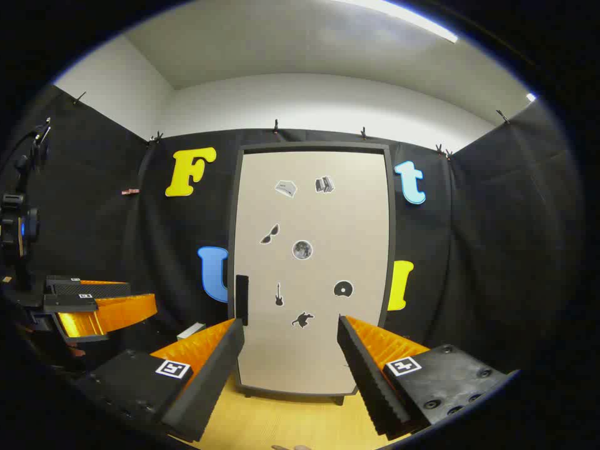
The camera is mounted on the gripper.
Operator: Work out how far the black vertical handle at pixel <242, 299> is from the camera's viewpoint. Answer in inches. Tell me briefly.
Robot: Measured from the camera, the black vertical handle at pixel <242, 299> is 17.0 inches away.
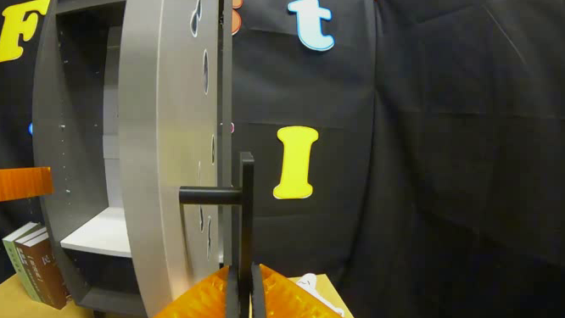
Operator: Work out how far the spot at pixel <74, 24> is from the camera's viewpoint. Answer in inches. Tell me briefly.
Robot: Measured from the camera, the spot at pixel <74, 24> is 16.1 inches away.
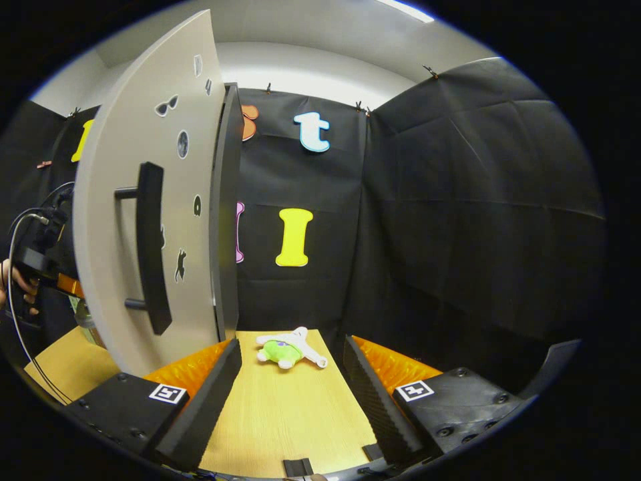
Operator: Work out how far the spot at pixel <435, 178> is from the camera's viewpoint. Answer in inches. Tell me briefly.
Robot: Measured from the camera, the spot at pixel <435, 178> is 27.2 inches away.
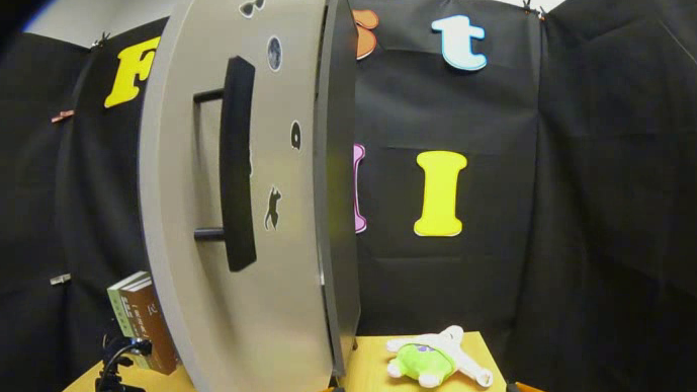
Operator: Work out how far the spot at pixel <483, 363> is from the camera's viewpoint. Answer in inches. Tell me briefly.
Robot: Measured from the camera, the spot at pixel <483, 363> is 26.0 inches away.
